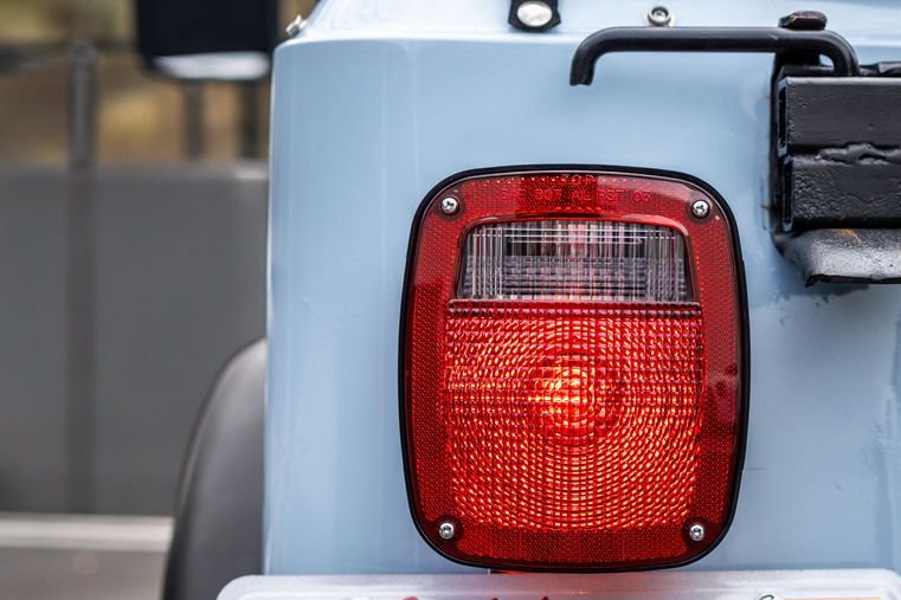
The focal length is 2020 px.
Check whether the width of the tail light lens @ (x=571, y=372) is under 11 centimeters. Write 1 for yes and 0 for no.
0
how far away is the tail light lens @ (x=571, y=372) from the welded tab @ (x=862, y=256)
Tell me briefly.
About 13.6 centimeters apart.
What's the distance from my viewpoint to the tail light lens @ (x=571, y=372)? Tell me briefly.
Roughly 86.9 centimeters.
